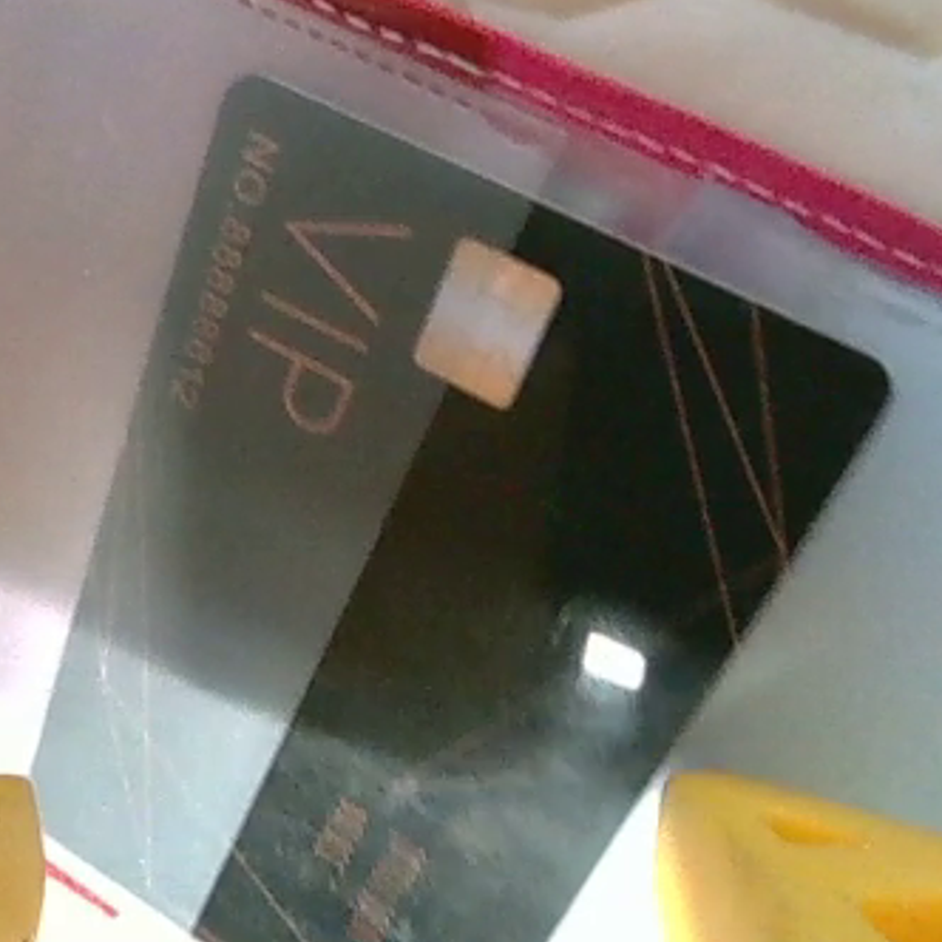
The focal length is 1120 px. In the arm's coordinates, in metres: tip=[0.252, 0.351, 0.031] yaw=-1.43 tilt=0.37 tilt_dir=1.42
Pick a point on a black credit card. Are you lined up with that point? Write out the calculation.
Black credit card: at (568, 537)
Spot straight below the gripper: (382, 763)
Error right in the picture ≈ 0.015 m
Error up in the picture ≈ 0.025 m
Picture right, in the arm's axes = (cos(yaw), sin(yaw)) = (cos(-1.43), sin(-1.43)) = (0.140, -0.990)
Picture up, in the arm's axes = (-sin(yaw), cos(yaw)) = (0.990, 0.140)
Move = error right × picture right + error up × picture up = 0.015 × (0.140, -0.990) + 0.025 × (0.990, 0.140) = (0.027, -0.011) m
Target = tip + move = (0.252, 0.351) + (0.027, -0.011) = (0.279, 0.340) m
Length of the move = √(0.027² + (-0.011)²) = 0.029 m
Lined up (within 0.02 m)? 0.029 ≥ 0.02, so no
